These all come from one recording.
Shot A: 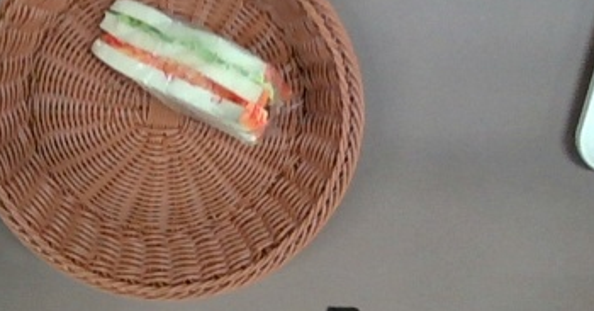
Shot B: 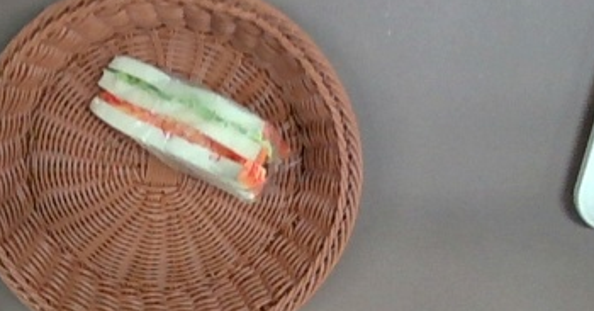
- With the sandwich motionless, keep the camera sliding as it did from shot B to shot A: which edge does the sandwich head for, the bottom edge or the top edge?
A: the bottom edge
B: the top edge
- B
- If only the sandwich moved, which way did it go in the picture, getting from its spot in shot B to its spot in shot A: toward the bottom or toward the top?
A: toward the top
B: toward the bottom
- A
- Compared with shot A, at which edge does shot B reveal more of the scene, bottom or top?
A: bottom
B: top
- B
